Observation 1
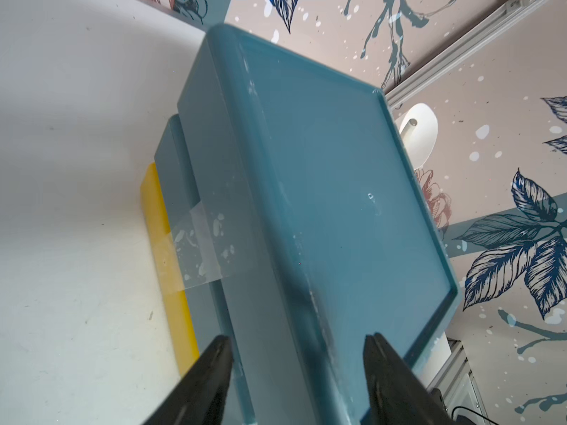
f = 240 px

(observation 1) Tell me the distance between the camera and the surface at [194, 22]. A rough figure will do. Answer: ~45 centimetres.
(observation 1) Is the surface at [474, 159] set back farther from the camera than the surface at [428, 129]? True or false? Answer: True.
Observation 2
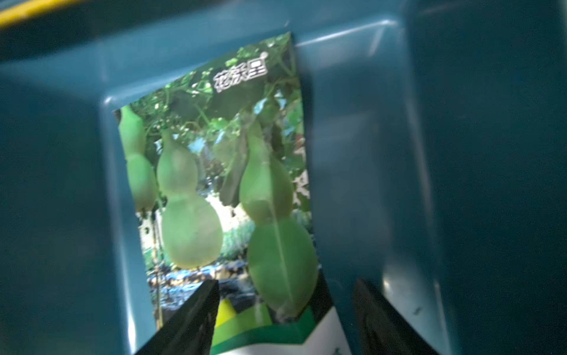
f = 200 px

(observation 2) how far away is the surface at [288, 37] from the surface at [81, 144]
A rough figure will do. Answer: ~13 centimetres.
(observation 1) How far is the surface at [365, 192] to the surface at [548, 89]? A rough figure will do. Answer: ~70 centimetres.
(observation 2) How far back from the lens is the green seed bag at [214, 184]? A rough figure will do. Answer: ~10 centimetres.
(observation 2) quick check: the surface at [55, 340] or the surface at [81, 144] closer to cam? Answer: The surface at [55, 340].
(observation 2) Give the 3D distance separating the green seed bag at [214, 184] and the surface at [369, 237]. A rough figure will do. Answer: ~8 centimetres.
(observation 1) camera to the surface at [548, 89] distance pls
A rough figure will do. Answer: ~50 centimetres.
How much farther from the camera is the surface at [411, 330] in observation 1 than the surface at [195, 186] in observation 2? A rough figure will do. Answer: 4 centimetres.
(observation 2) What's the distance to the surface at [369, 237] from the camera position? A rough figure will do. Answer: ~10 centimetres.
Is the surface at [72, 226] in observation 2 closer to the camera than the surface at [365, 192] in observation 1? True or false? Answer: True.
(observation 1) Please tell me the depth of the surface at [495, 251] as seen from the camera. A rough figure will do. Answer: ~60 centimetres.
